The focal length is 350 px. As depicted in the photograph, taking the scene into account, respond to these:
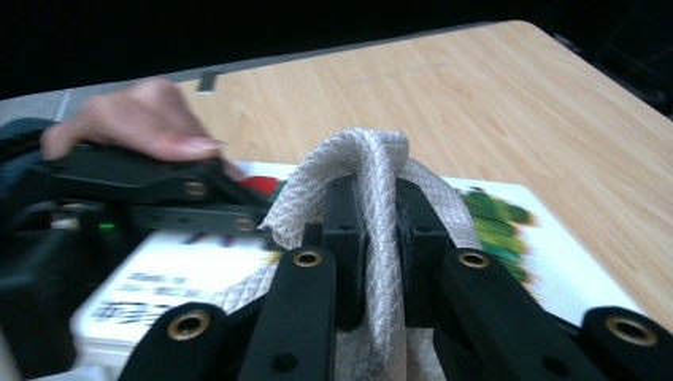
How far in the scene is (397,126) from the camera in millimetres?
407

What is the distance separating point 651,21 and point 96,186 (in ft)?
5.051

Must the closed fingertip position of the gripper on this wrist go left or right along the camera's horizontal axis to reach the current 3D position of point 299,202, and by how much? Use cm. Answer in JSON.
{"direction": "left", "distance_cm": 2.2}

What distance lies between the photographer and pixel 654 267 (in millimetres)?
288

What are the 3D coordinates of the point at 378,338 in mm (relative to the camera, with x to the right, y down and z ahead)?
(9, 32, 74)

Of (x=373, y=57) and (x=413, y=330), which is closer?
(x=413, y=330)

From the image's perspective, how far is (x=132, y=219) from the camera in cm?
17.1

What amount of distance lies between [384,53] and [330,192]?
465 millimetres

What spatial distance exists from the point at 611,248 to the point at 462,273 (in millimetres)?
320

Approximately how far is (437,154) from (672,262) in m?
0.218

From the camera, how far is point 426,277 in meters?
0.077

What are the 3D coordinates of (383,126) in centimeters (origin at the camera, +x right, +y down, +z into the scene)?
(5.6, -7.5, 40.7)

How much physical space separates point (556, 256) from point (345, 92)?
0.299 metres

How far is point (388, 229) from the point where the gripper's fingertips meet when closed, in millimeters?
27

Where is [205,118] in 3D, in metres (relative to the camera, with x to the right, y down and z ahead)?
(-0.161, -0.088, 0.424)

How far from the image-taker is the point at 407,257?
7.9 centimetres

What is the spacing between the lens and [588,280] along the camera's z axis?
282 millimetres

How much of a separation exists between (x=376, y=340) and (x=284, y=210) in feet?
0.200

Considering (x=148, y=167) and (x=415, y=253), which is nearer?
(x=415, y=253)

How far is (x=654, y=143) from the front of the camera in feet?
1.240

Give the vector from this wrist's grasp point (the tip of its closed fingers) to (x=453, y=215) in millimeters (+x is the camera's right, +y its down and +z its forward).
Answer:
(31, 2, 5)

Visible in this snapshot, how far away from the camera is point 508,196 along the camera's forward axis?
0.338 m

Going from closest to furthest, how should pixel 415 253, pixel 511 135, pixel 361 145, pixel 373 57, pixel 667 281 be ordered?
1. pixel 415 253
2. pixel 361 145
3. pixel 667 281
4. pixel 511 135
5. pixel 373 57

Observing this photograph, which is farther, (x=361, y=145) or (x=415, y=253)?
(x=361, y=145)

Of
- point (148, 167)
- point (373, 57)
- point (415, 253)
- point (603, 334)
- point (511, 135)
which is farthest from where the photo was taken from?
point (373, 57)

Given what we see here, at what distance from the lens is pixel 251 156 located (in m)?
0.381

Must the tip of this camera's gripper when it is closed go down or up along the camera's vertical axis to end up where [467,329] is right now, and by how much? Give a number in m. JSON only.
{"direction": "down", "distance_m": 0.018}
